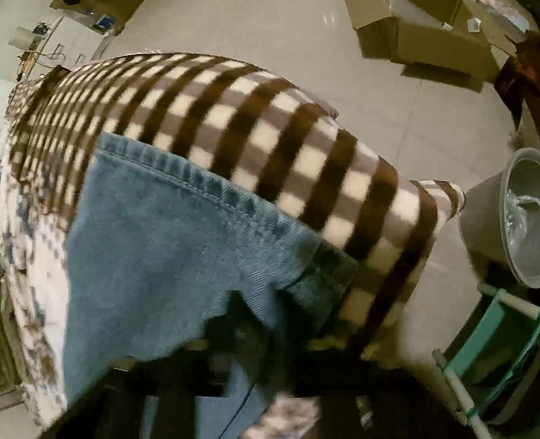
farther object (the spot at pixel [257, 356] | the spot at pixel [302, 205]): spot at pixel [302, 205]
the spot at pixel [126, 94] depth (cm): 19.0
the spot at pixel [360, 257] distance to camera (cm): 15.2
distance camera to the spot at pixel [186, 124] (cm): 17.4
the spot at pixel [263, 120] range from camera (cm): 17.0
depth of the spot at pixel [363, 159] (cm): 16.4
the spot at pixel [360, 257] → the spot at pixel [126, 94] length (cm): 26.6
